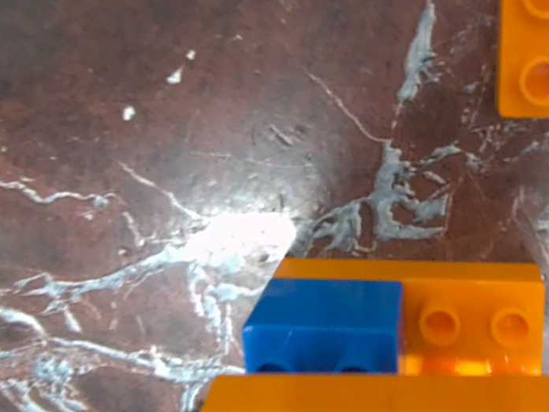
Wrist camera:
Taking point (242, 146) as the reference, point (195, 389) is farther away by 1.1 inches.
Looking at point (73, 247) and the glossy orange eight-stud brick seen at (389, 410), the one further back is point (73, 247).
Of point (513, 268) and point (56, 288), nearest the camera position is point (513, 268).
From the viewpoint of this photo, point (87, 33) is 5.4 inches away.
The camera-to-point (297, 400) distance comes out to 3.7 inches.
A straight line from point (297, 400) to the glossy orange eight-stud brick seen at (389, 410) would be 0.6 inches long.
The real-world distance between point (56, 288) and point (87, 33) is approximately 2.6 inches.
